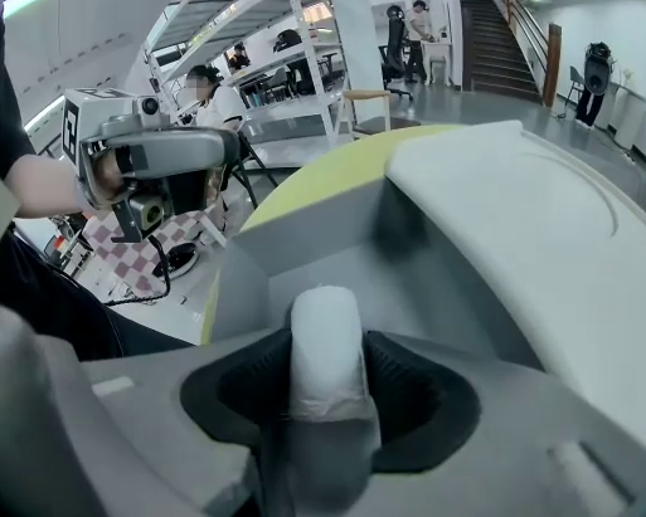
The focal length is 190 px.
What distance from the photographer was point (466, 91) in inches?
69.25

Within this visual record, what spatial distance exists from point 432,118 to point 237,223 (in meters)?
2.05

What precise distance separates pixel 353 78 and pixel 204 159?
1.72 meters

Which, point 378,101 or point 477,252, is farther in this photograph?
point 378,101

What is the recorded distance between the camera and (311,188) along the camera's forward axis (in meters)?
0.26

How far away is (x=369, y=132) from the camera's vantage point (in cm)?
103.1

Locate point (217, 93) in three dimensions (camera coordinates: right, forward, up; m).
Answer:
(-0.754, 0.946, 1.117)

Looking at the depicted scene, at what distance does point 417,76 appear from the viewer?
2412 mm

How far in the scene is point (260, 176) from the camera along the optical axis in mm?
2002

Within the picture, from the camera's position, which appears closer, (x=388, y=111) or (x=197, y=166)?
(x=197, y=166)

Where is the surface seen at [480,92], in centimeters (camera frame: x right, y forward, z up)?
(232.3, 166.2, 239.9)

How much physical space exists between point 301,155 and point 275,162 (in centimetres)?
27.9

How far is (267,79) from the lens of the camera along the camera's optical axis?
2.75 metres

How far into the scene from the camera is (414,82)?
247.6cm

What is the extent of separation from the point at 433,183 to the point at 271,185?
1950 millimetres

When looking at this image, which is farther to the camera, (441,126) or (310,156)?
(310,156)

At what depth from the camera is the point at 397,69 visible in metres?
1.49

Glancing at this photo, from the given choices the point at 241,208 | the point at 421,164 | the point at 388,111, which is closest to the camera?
the point at 421,164

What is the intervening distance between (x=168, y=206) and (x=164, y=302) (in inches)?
65.80

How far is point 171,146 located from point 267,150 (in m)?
2.33

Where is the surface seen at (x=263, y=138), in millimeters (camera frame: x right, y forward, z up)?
(-836, 2278, 1632)

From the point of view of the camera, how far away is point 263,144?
2.22 metres

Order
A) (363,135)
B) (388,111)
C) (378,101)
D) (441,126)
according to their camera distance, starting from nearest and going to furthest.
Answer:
(441,126) → (388,111) → (363,135) → (378,101)
